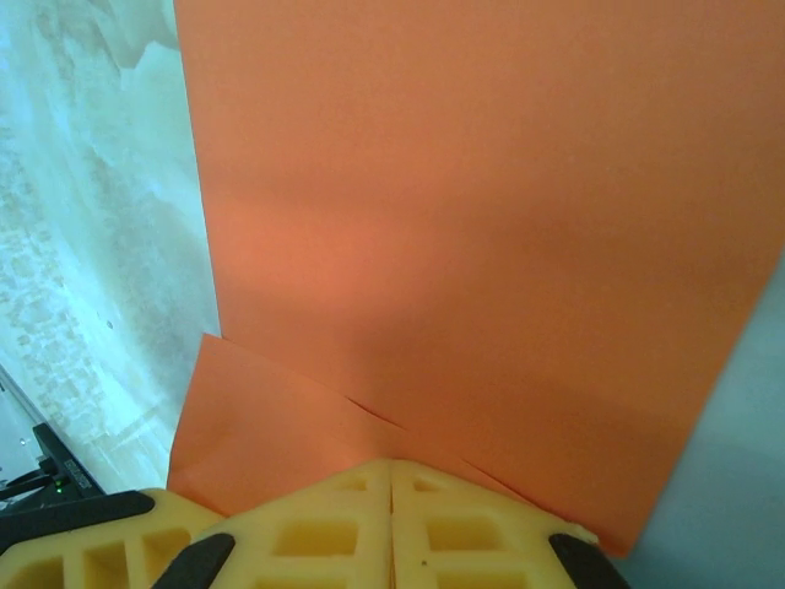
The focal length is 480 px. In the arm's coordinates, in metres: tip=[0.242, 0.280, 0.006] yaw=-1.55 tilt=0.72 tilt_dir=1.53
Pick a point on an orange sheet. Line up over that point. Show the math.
Orange sheet: pixel (497, 217)
Going straight down, the gripper lands at: (397, 481)
Error right in the image ≈ 0.017 m
Error up in the image ≈ 0.055 m
Image right, in the arm's axes = (cos(yaw), sin(yaw)) = (cos(-1.55), sin(-1.55)) = (0.021, -1.000)
Image up, in the arm's axes = (-sin(yaw), cos(yaw)) = (1.000, 0.021)
Move = error right × image right + error up × image up = 0.017 × (0.021, -1.000) + 0.055 × (1.000, 0.021) = (0.055, -0.016) m
Goal = tip + move = (0.242, 0.280) + (0.055, -0.016) = (0.297, 0.264) m
Distance to move = √(0.055² + (-0.016)²) = 0.057 m
Lined up before moving (within 0.02 m)? 0.057 ≥ 0.02, so no
